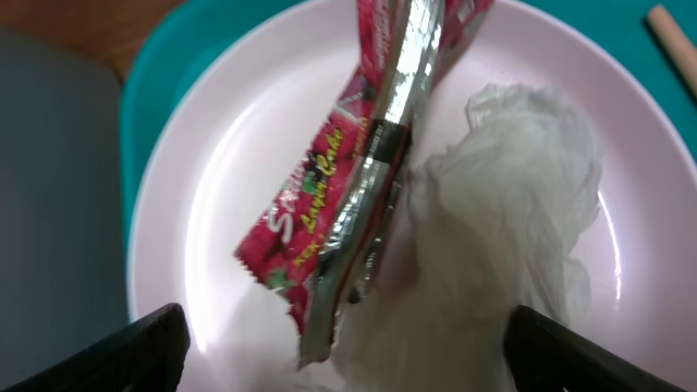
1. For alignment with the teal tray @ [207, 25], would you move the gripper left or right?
With the gripper as reference, the teal tray @ [207, 25] sits to the left.
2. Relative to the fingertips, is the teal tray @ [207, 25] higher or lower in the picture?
In the picture, the teal tray @ [207, 25] appears higher than the fingertips.
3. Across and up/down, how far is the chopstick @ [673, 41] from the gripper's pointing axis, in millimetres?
To line the gripper up with the chopstick @ [673, 41] in its own frame, it should move 98 mm right and 69 mm up.
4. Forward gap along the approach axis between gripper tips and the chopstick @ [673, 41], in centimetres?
The axial distance from the jaws to the chopstick @ [673, 41] is 4.4 cm.
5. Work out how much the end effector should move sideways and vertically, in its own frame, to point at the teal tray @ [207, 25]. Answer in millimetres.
To line the gripper up with the teal tray @ [207, 25] in its own frame, it should move 62 mm left and 75 mm up.
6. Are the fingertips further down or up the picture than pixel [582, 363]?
The fingertips are further up in the picture.
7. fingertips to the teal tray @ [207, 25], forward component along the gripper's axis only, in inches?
The remaining forward travel before the fingers are even with the teal tray @ [207, 25] is 3.9 in.
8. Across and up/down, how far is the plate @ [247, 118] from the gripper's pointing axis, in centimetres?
In the gripper's own frame, pointing the fingers straight at the plate @ [247, 118] calls for a shift of 3.8 cm left and 4.1 cm up.
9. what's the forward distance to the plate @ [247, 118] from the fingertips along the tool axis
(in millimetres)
The plate @ [247, 118] lies ahead of the gripper tips, along the gripper axis, by 66 mm.
